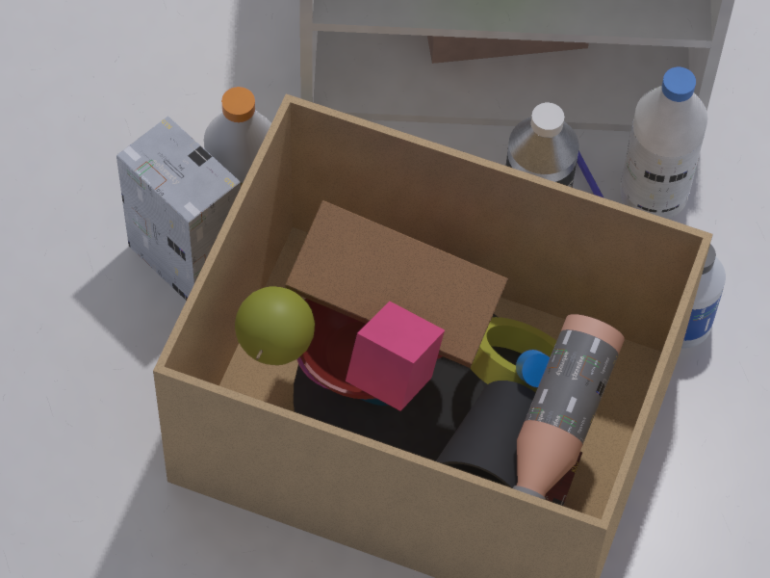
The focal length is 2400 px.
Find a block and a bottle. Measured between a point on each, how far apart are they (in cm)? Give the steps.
Block: at (395, 355), depth: about 201.9 cm
Bottle: at (565, 403), depth: about 206.2 cm
Gap in the image plane: about 15.3 cm
Depth gap = 206.2 - 201.9 = 4.3 cm
Straight-line distance = sqrt(gap in the image plane^2 + depth gap^2) = sqrt(15.3^2 + 4.3^2) = 15.9 cm
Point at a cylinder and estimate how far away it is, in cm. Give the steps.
Pixel: (531, 366)
Edges: (524, 381), (536, 351)
Size in pixels = sqrt((536 - 524)^2 + (381 - 351)^2) = 32 px
Real size: about 2.8 cm
Depth = focal length * real size / size in pixels = 2400 * 2.8 / 32 = 210.0 cm
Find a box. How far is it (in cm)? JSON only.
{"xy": [173, 201], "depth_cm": 215.5}
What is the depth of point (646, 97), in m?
2.244
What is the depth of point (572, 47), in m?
2.429
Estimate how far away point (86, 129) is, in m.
2.386
